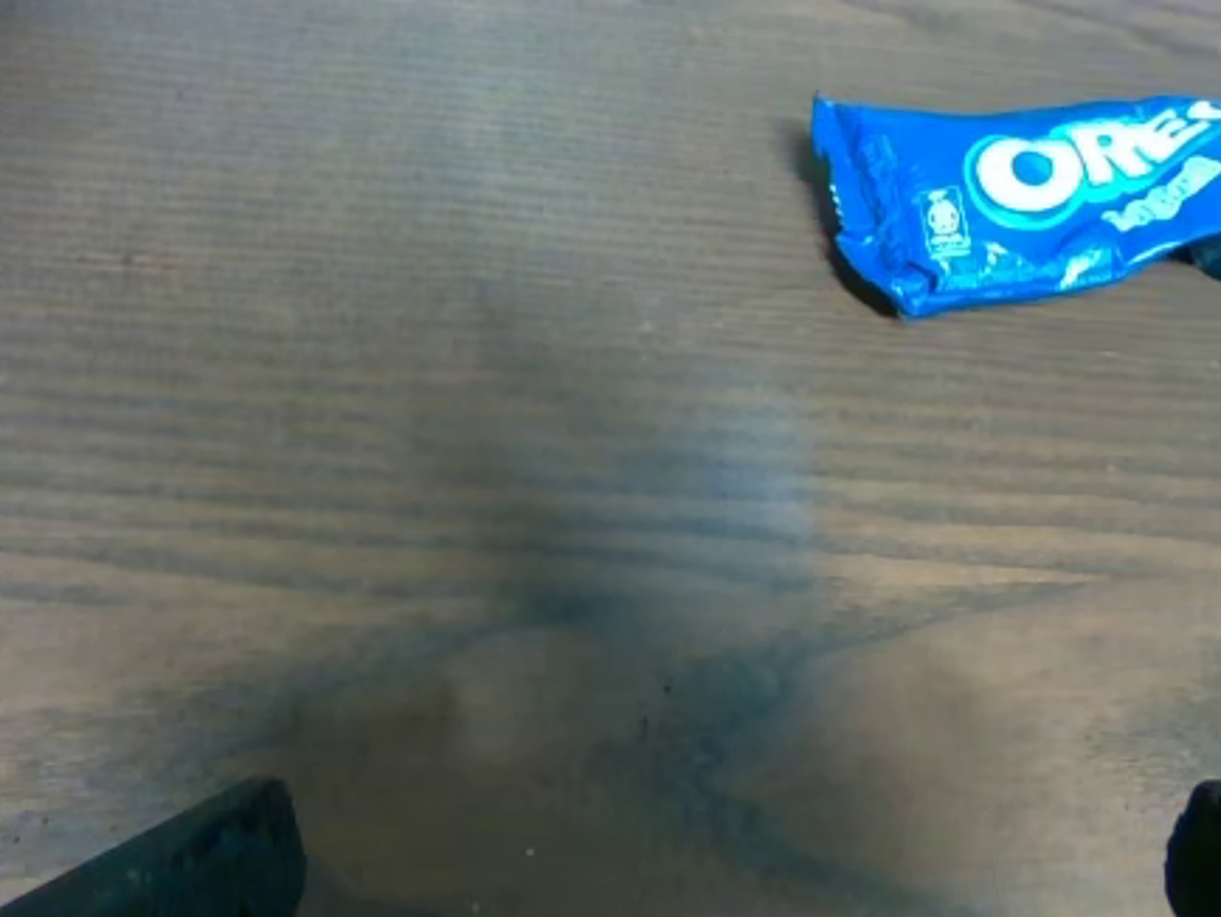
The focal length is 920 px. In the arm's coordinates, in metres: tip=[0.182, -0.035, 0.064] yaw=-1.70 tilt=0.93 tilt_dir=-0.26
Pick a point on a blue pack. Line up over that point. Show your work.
Blue pack: at (1000, 206)
Where the gripper would land: (648, 886)
Offset right in the picture ≈ 0.073 m
Offset up in the picture ≈ 0.149 m
Picture right, in the arm's axes = (cos(yaw), sin(yaw)) = (cos(-1.70), sin(-1.70)) = (-0.129, -0.992)
Picture up, in the arm's axes = (-sin(yaw), cos(yaw)) = (0.992, -0.129)
Move = offset right × picture right + offset up × picture up = 0.073 × (-0.129, -0.992) + 0.149 × (0.992, -0.129) = (0.138, -0.092) m
Goal = tip + move = (0.182, -0.035) + (0.138, -0.092) = (0.320, -0.127) m
Distance to move = √(0.138² + (-0.092)²) = 0.166 m
Lined up already (within 0.02 m)? 0.166 ≥ 0.02, so no
